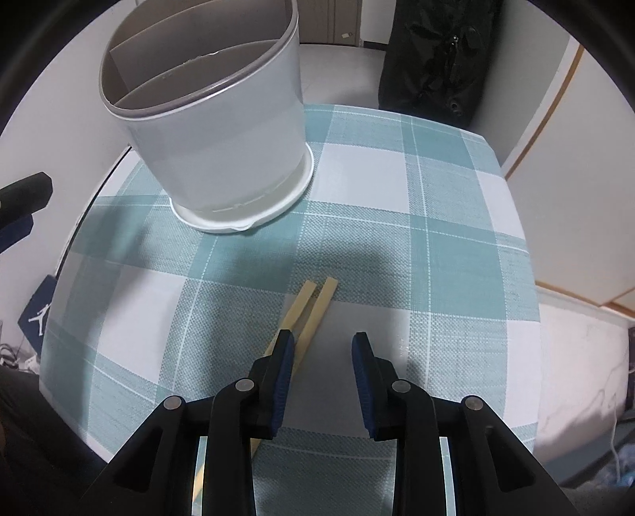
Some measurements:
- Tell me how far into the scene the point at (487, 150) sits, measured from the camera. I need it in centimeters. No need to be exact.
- Maybe 21 cm.
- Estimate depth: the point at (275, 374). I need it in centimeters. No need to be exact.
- It's 8 cm away.
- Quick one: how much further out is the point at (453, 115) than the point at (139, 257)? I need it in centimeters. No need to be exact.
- 13 cm behind.
